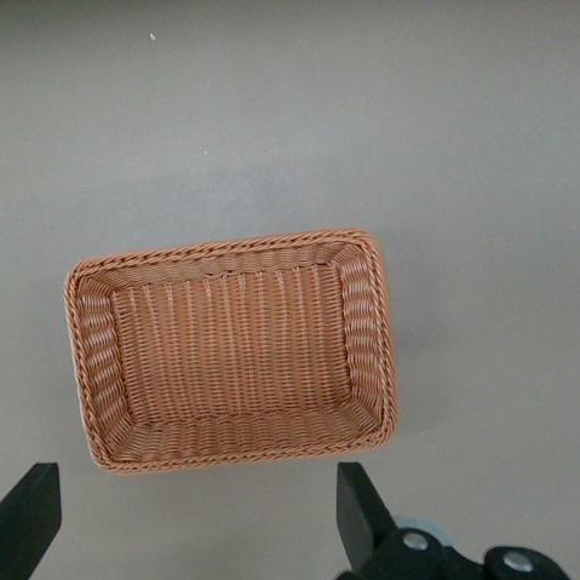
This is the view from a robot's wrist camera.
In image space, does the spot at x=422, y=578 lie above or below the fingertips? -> Below.
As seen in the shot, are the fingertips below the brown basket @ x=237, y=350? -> Yes.
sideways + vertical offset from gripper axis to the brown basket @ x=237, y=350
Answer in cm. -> Right by 2.0 centimetres, down by 3.9 centimetres.
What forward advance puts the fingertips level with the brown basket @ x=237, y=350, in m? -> 0.399 metres.
